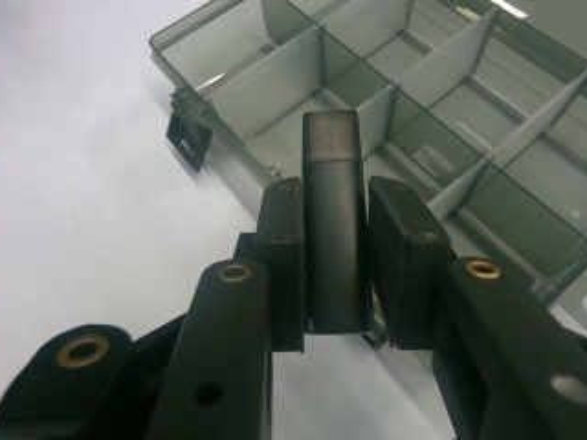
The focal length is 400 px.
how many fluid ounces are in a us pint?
16 fluid ounces
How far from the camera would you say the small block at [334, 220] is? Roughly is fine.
Close to 10cm.
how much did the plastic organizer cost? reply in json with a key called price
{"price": "can't tell from the photo"}
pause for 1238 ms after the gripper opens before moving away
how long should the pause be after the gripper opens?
1238 ms
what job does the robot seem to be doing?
sorting a small item into a compartment box
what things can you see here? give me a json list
["gripper fingers", "small black rectangular object", "clear plastic compartment box", "white surface"]
